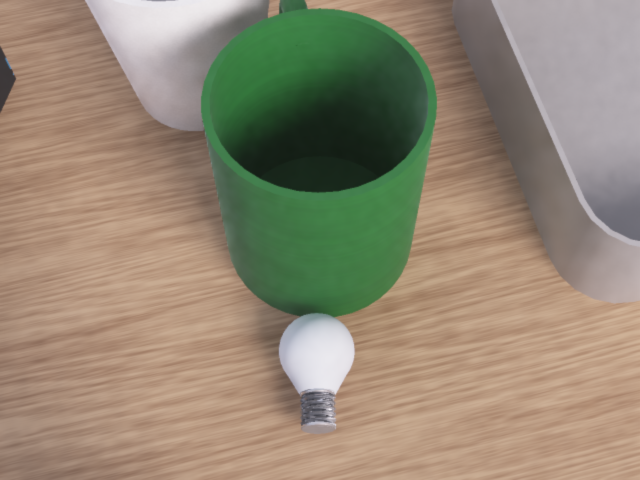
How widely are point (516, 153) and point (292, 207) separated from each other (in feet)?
0.484

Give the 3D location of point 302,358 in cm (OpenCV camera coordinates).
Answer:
(-0.7, 4.5, 34.2)

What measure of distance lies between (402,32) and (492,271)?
137 mm

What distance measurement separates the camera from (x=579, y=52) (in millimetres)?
441

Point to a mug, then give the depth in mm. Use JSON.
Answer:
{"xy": [319, 136], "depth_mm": 398}

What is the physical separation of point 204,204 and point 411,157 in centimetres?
13.4

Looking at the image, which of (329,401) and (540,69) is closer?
(329,401)

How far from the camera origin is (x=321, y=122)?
38.8 cm

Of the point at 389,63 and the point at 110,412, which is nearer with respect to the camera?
the point at 389,63

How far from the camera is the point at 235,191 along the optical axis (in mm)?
310

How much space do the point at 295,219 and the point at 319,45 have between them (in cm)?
7.8

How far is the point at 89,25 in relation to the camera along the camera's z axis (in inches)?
17.84

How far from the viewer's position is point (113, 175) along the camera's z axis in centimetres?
41.2

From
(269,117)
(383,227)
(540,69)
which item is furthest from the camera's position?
(540,69)

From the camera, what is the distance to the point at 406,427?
357 mm

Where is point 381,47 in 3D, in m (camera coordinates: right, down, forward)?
(0.023, -0.071, 0.332)

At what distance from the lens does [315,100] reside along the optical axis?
374 mm

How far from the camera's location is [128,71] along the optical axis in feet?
1.285
